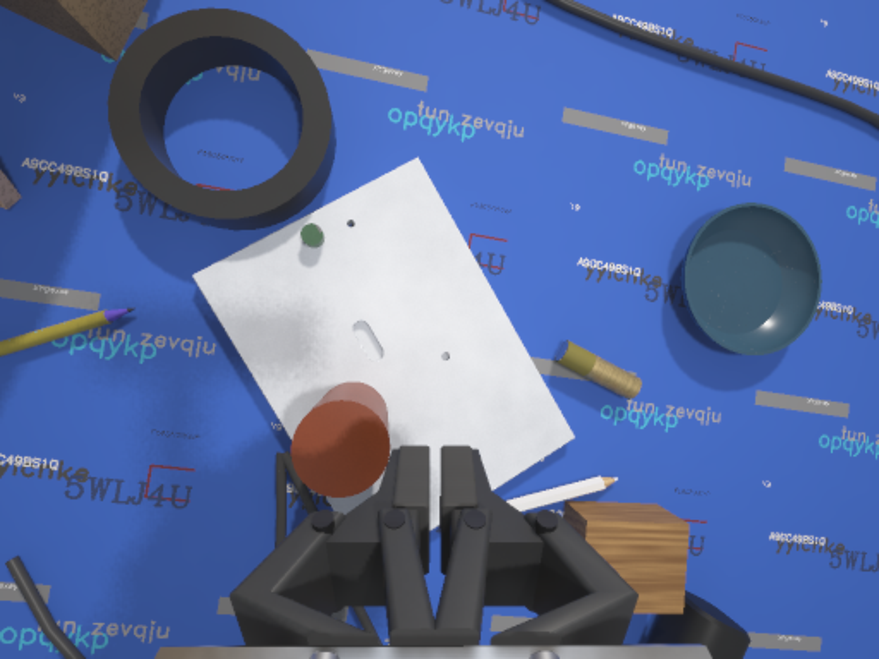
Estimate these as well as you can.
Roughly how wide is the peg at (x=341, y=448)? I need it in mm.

37 millimetres

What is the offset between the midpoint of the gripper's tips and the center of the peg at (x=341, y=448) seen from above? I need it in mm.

30 millimetres

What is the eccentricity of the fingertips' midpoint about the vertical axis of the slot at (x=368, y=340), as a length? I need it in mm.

42 millimetres

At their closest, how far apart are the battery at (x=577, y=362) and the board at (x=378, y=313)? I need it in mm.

13 millimetres

